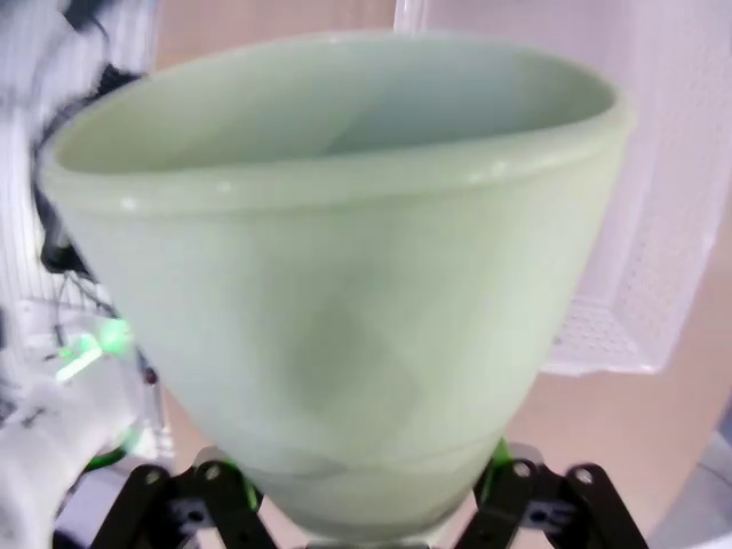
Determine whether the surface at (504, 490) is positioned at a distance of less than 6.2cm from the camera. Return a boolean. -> False
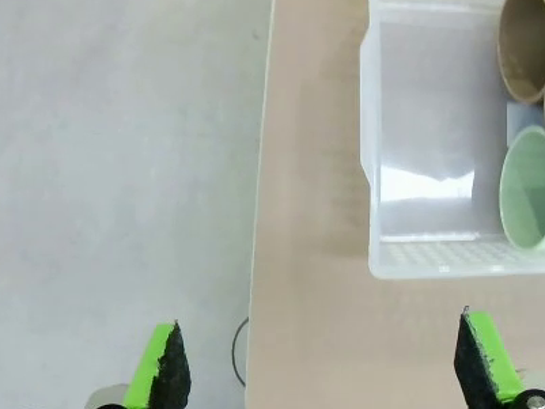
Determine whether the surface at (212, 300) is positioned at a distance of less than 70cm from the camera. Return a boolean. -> False
